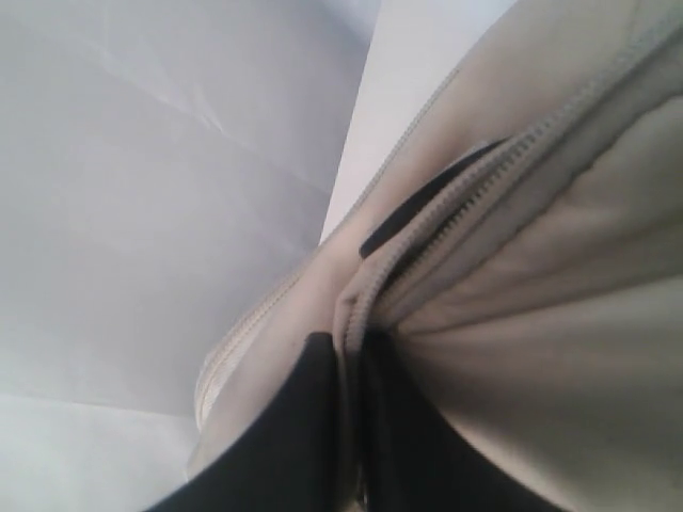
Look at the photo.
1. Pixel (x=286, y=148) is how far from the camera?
about 489 mm
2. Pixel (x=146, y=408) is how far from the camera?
about 391 mm
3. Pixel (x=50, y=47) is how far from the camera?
about 362 mm
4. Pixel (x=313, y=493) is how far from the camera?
about 63 mm
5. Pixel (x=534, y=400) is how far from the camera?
about 118 mm
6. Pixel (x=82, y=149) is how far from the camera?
about 372 mm
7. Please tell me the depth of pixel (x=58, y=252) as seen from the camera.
about 357 mm
